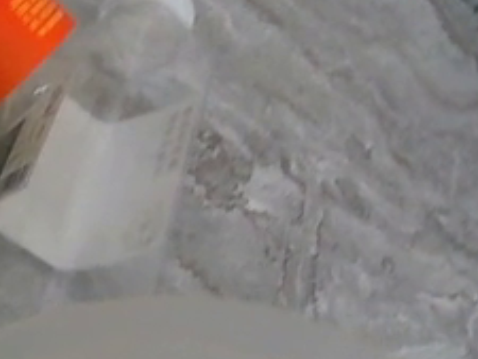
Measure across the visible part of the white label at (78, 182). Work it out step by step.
Physical size: about 7.0 cm
Opposite edges: (0, 184), (180, 181)
Apparent size = sqrt((180 - 0)^2 + (184 - 181)^2) = 180 px
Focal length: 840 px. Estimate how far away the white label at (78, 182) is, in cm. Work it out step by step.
Distance from the camera = focal length * physical size / apparent size = 840 * 7.0 / 180 = 32.7 cm
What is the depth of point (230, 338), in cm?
8.9
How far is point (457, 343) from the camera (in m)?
0.588
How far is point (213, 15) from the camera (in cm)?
47.3
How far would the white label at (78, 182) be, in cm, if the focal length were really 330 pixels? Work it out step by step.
Distance from the camera = focal length * physical size / apparent size = 330 * 7.0 / 180 = 12.8 cm
